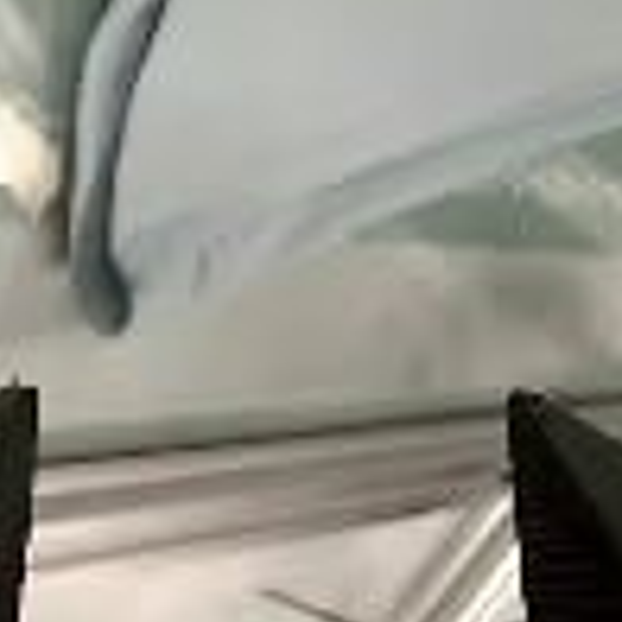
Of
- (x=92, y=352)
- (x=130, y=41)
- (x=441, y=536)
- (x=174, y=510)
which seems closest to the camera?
(x=130, y=41)

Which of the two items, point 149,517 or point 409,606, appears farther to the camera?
point 409,606

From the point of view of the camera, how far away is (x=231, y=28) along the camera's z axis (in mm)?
248

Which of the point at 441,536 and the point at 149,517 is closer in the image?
the point at 149,517

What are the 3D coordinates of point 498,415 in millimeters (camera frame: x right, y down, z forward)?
(51, 29, 422)

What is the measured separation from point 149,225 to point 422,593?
225 millimetres

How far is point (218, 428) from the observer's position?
33.5cm

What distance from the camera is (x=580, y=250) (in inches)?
15.23

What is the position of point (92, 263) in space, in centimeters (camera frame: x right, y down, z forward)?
(-3.9, -0.8, 26.9)

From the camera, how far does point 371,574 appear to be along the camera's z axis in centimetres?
43.2

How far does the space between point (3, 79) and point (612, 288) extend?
23.0cm

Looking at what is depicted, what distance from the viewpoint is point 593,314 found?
16.50 inches

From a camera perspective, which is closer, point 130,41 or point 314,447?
point 130,41

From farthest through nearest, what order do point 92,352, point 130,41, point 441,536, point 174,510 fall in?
1. point 441,536
2. point 174,510
3. point 92,352
4. point 130,41

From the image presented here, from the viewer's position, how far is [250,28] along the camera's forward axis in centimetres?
25.1

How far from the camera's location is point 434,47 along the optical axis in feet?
0.94

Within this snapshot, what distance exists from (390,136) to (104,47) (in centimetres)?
7.9

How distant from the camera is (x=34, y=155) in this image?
242 mm

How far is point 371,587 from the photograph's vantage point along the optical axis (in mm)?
439

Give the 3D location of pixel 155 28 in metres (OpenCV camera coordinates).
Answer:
(-0.025, -0.045, 0.239)

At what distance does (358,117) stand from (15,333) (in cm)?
7.5

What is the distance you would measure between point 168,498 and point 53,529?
0.098ft

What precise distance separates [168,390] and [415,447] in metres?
0.10
